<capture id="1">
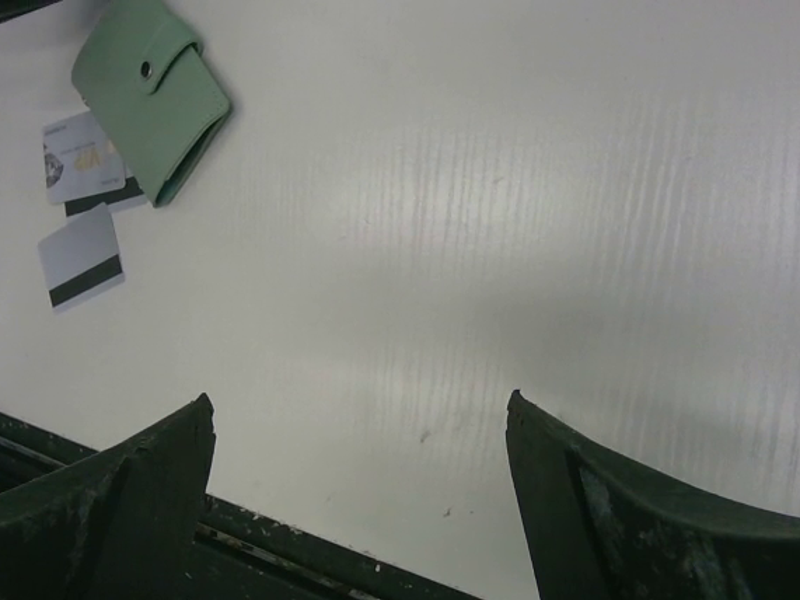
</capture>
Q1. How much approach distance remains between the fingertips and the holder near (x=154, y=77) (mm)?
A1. 228

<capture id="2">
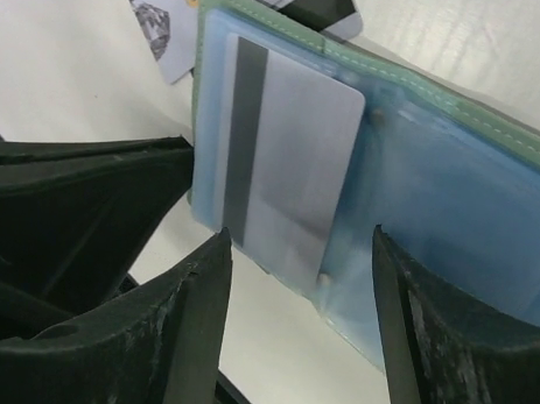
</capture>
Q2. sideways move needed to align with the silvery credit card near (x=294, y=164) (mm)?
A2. 3 to the left

